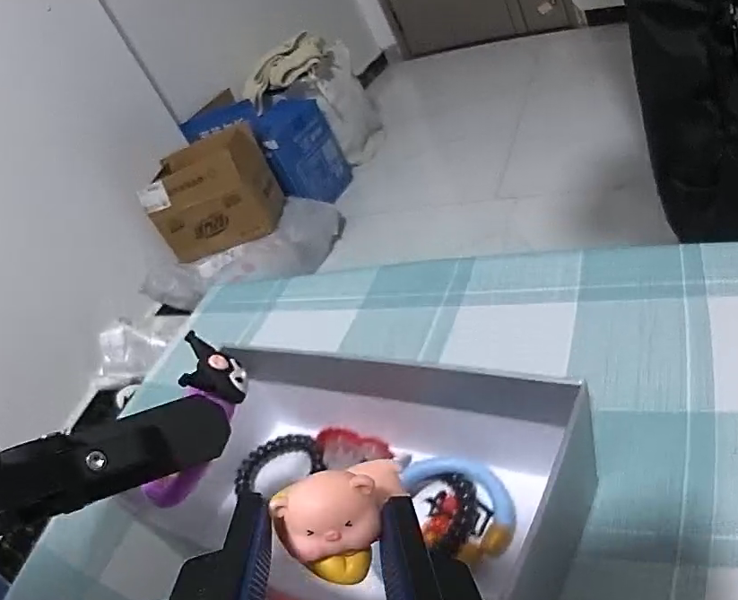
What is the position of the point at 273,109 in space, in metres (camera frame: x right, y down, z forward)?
(-0.248, -0.520, 1.426)

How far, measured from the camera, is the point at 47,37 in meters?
1.016

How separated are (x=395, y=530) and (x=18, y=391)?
1.124 metres

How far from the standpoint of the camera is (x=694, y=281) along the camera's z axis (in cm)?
26.5

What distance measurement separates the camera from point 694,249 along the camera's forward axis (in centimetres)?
28.1

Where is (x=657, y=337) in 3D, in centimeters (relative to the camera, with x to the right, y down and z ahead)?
(14.4, 1.5, 24.8)

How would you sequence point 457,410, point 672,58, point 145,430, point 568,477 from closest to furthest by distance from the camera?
point 145,430 → point 568,477 → point 457,410 → point 672,58

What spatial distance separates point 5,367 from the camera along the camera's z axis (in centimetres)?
93.4

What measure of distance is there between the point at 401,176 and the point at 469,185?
240 millimetres

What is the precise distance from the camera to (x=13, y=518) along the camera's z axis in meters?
0.088

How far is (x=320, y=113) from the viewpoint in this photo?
57.00 inches

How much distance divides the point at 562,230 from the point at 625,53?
1.120 m

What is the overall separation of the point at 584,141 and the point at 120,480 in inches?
55.33

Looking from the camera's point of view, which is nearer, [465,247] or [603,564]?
[603,564]

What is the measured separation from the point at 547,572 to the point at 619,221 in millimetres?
1001

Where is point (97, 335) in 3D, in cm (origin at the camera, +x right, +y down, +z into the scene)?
(-60.7, 6.9, 113.4)

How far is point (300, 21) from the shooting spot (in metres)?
1.901

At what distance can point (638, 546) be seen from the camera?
0.175m

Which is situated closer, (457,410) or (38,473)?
(38,473)

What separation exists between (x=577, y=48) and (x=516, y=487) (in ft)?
6.848

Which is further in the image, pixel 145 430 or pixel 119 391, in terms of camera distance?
pixel 119 391

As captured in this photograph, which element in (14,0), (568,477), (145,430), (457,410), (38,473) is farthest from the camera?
(14,0)

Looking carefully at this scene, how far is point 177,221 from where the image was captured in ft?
3.928
